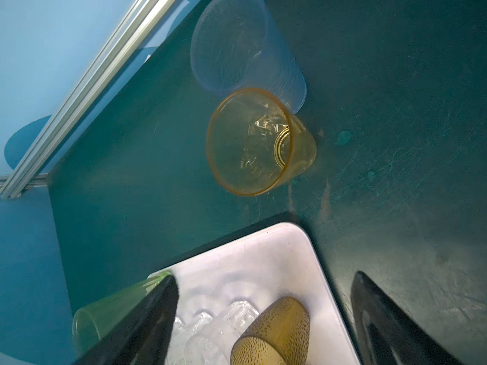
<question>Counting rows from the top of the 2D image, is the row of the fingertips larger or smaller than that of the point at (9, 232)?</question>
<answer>Larger.</answer>
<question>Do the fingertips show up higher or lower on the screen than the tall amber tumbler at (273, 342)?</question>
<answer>Higher.</answer>
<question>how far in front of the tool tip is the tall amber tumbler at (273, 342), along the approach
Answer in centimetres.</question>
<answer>Around 5.0 cm.</answer>
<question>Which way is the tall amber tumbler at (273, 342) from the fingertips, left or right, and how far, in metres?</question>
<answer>Right: 0.015 m.</answer>
